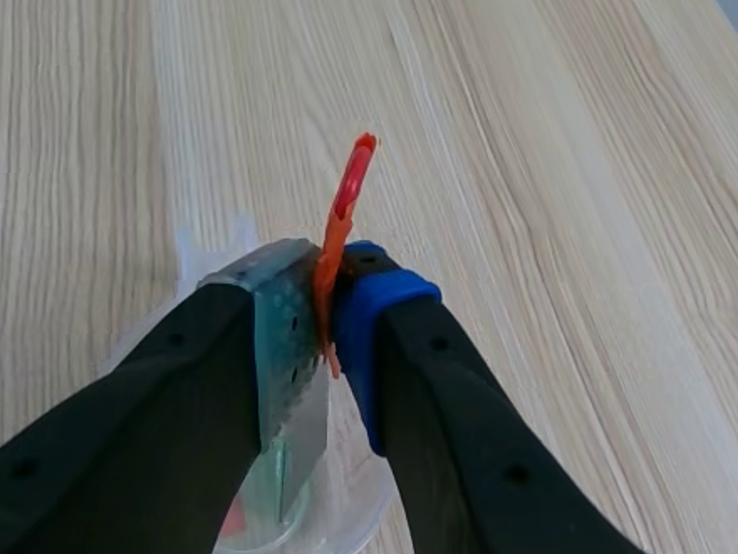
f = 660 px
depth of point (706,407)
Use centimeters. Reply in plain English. From the viewpoint of this photo, point (706,407) is 31.6 centimeters away.
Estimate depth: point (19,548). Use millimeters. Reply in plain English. Point (19,548) lies at roughly 57 millimeters from the camera.
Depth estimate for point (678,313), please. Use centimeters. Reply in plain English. The range from the camera to point (678,313) is 33.7 centimeters.
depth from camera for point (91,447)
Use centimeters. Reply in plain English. Relative to the camera, point (91,447) sits at a depth of 6.9 centimeters.
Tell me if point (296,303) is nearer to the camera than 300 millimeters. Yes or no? Yes
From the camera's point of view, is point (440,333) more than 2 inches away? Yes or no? Yes
